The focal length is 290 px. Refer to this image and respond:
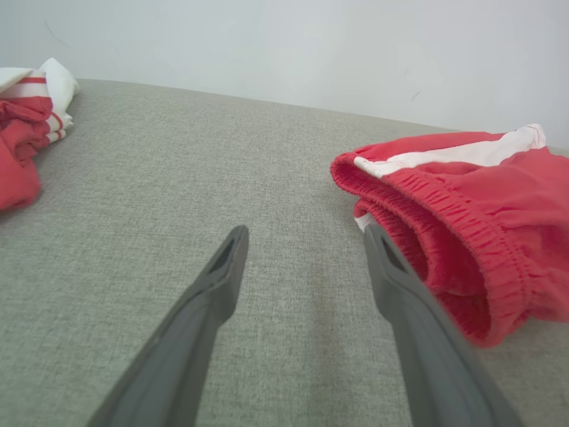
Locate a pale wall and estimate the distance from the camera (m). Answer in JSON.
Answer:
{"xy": [338, 47], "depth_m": 0.471}

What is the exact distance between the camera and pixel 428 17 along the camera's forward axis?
0.443m

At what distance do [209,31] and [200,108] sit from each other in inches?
9.01

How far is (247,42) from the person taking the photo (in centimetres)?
46.8

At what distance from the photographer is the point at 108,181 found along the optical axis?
0.202 m

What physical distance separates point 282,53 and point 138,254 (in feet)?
1.412

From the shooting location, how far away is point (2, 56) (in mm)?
478

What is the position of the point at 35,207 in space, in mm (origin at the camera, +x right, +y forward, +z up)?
(-149, 178, 4)

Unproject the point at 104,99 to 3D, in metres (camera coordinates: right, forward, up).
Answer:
(-0.185, 0.310, 0.118)

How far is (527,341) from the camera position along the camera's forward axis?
0.463 feet

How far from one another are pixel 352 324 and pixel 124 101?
31.0cm

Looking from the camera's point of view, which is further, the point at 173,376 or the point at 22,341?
the point at 22,341

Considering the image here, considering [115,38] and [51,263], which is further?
[115,38]

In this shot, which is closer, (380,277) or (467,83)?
(380,277)

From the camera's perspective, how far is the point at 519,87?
1.630ft

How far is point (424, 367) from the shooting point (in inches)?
2.37

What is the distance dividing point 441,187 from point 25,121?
0.867ft

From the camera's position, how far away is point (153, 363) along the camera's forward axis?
62 millimetres
